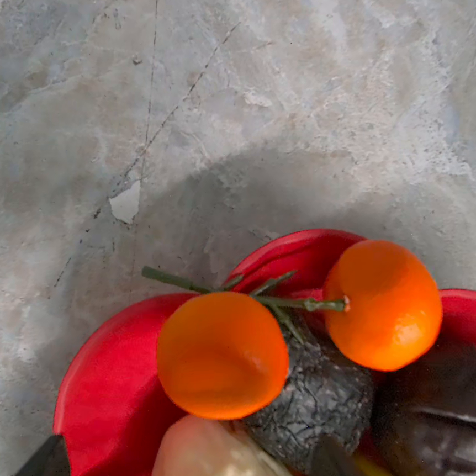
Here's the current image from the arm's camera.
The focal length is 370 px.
- If the robot kept only the right half of the image, would the orange seen at (x=385, y=330) still be visible?
- yes
- Of left or right, which half of the picture contains the orange seen at (x=385, y=330)?
- right
